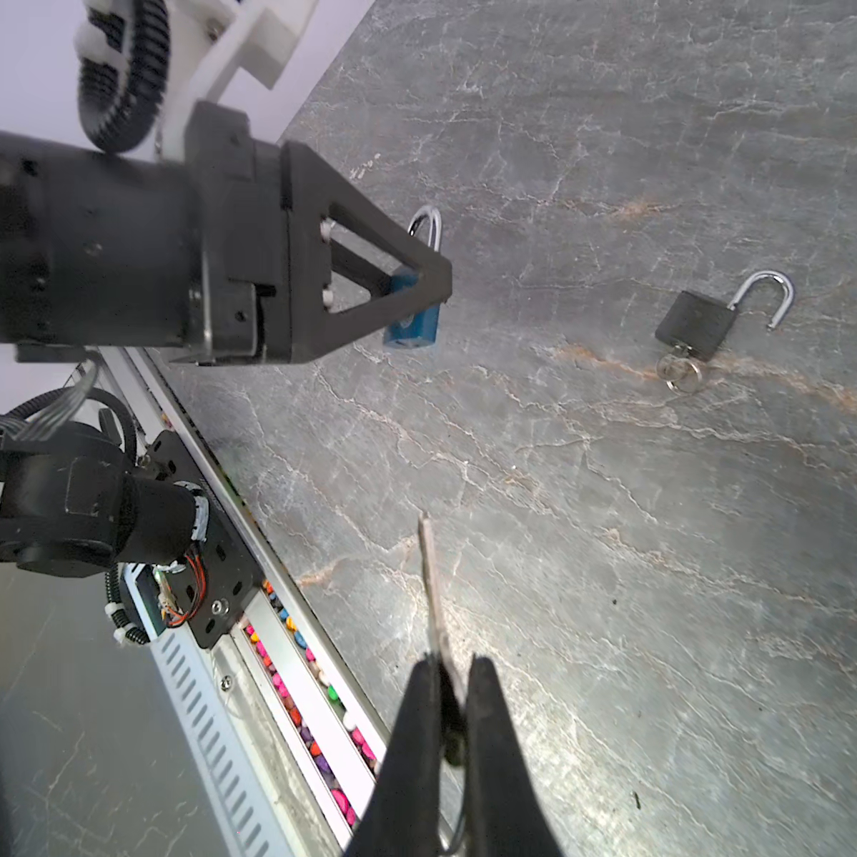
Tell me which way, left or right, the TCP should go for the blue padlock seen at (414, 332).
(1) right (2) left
2

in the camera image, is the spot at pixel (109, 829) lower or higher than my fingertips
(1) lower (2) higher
1

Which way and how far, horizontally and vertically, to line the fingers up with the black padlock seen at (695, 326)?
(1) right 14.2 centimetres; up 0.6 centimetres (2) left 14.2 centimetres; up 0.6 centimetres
1

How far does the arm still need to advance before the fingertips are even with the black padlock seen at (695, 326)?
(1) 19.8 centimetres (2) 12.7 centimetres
1

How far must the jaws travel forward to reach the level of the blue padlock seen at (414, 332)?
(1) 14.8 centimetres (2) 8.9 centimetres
1

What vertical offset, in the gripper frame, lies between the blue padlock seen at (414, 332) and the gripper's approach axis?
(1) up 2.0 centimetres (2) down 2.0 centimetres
1

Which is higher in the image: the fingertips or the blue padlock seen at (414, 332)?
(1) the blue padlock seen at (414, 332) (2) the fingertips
1

